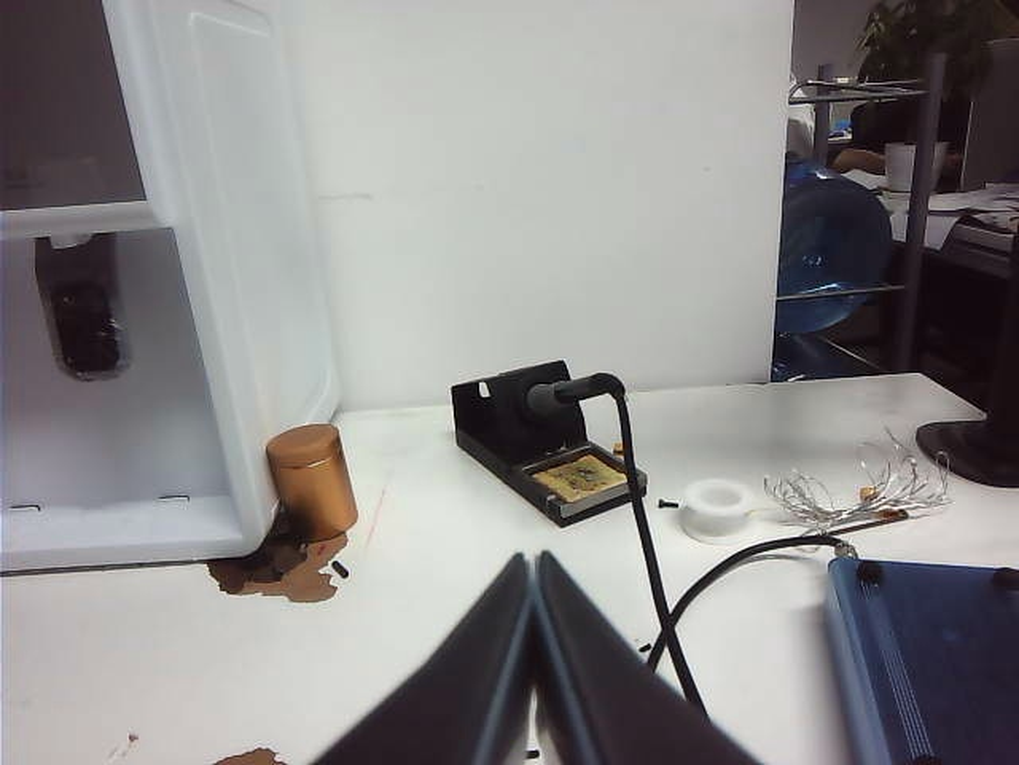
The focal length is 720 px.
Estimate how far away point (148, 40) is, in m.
0.364
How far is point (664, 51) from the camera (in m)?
0.612
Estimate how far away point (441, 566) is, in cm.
45.4
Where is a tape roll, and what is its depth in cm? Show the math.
Position in the image: (717, 502)
Edges: (683, 504), (747, 516)
Span in pixels = sqrt((747 - 683)**2 + (516 - 504)**2) = 65 px
True span ~ 4.1 cm
Distance = focal length * true span / span in pixels = 720 * 4.1 / 65 = 45.4 cm
